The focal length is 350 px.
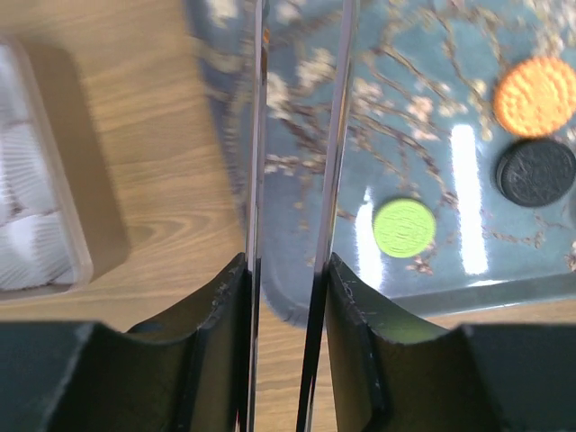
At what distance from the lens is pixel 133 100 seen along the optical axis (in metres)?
0.273

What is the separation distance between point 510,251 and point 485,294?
3.7cm

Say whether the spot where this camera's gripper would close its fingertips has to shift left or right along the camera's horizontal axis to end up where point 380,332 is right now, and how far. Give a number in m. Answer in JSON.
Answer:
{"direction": "right", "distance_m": 0.019}

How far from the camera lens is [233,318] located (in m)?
0.100

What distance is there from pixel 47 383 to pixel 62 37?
1.062ft

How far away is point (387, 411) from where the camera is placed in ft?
0.198

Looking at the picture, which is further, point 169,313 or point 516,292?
point 516,292

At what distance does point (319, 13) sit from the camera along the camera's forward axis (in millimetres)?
234

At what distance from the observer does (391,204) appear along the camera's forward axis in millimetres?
251

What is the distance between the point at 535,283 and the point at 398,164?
5.33 inches

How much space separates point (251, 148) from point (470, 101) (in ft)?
0.511

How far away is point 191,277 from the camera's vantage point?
0.305 metres

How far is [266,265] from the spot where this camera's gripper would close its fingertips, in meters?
0.140

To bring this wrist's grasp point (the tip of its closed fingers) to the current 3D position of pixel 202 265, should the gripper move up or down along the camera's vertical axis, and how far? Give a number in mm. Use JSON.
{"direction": "down", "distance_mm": 22}

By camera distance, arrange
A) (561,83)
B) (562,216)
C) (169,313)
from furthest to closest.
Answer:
(562,216), (561,83), (169,313)

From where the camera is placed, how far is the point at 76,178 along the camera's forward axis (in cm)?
24.7

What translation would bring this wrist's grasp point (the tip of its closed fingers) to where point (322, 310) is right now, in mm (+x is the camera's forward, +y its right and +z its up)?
(-22, 13, -15)

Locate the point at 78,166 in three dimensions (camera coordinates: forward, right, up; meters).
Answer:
(0.250, -0.152, 0.037)

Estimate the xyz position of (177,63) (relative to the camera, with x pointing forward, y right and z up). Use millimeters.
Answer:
(262, -85, 116)

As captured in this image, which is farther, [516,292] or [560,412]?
[516,292]

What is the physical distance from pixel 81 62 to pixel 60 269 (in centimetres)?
16.9

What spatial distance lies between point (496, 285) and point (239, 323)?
0.229m

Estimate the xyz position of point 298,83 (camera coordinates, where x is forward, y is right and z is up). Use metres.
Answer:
(0.247, 0.005, 0.096)

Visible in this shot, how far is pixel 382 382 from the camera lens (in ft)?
0.182

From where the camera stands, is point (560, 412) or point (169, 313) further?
point (169, 313)

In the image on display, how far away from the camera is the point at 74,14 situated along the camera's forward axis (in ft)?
0.865

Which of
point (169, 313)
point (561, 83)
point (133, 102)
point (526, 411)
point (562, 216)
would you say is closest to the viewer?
point (526, 411)
